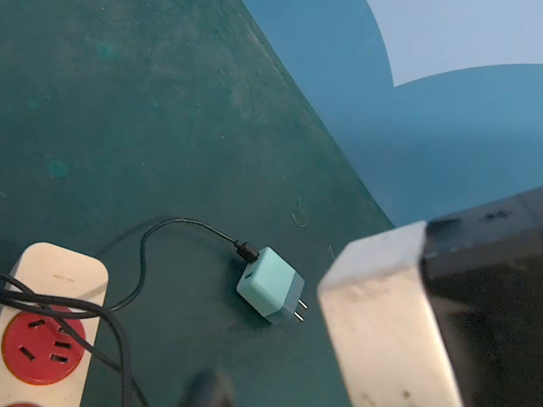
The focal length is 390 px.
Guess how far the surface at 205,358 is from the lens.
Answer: 265 millimeters
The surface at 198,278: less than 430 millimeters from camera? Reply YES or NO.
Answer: YES
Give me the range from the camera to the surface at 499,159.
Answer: 447 millimeters
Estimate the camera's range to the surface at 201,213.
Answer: 307 millimeters
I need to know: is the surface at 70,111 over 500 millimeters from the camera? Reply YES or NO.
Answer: NO
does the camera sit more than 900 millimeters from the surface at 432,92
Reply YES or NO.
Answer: NO
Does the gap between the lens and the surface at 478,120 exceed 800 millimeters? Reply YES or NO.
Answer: NO
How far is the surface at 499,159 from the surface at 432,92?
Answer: 102 millimeters
